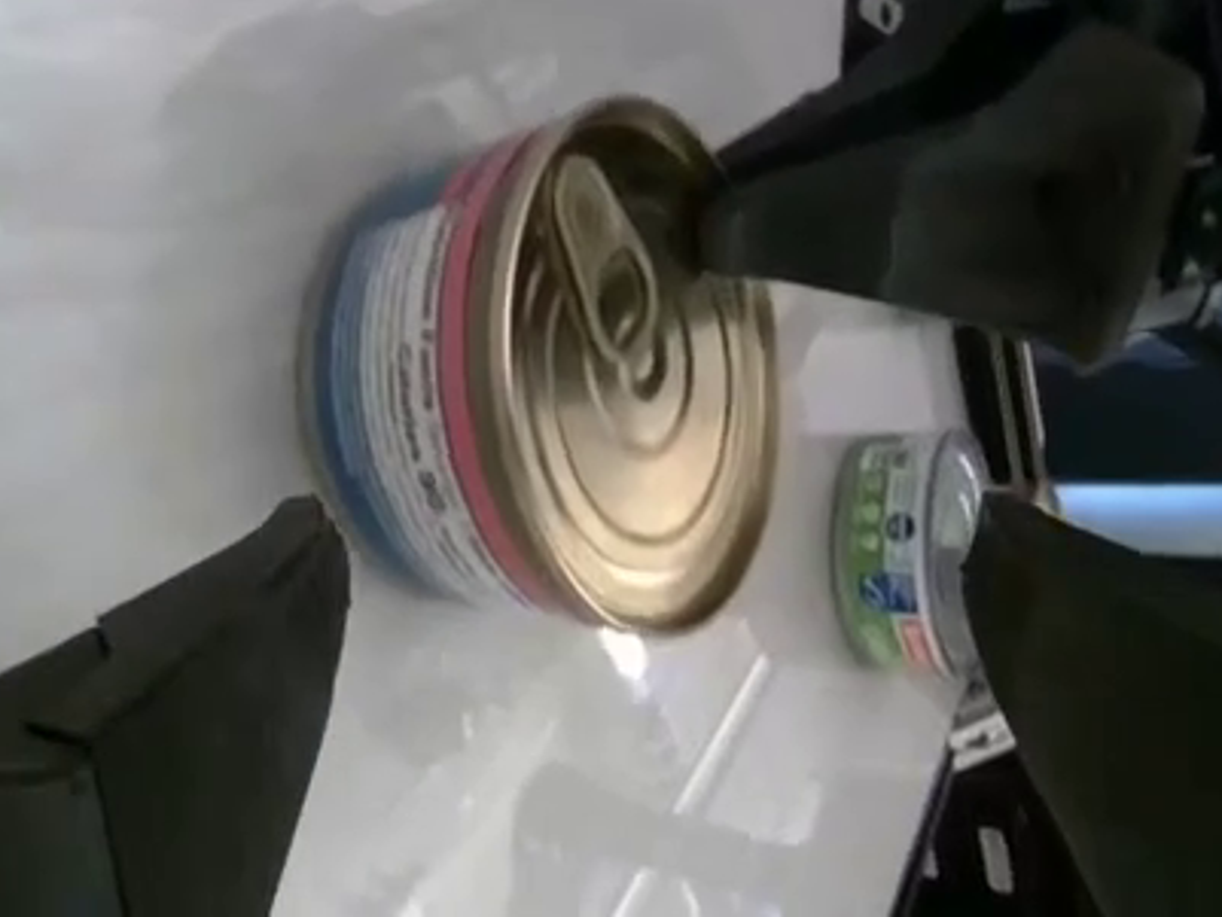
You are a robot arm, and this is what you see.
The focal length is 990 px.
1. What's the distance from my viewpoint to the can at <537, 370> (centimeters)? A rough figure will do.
14
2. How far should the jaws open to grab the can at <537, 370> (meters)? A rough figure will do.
0.09
